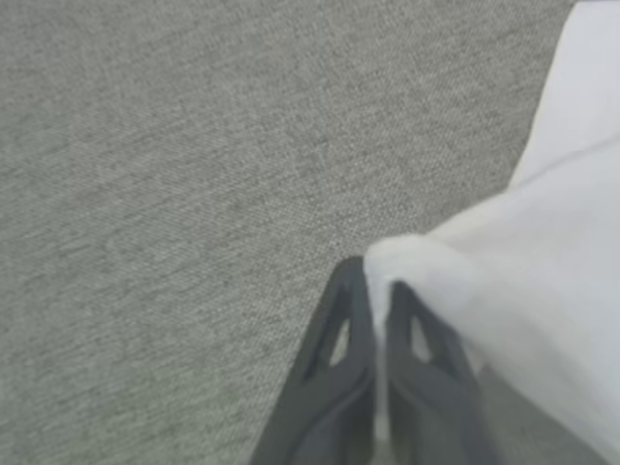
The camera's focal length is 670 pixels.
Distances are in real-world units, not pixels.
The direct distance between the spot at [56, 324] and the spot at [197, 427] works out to 4.1 cm.
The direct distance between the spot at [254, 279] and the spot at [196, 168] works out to 3.3 cm.
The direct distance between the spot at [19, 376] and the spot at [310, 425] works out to 10.2 cm.
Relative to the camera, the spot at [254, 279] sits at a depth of 15.0 cm.
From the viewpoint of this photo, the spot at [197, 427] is 14.1 cm away.
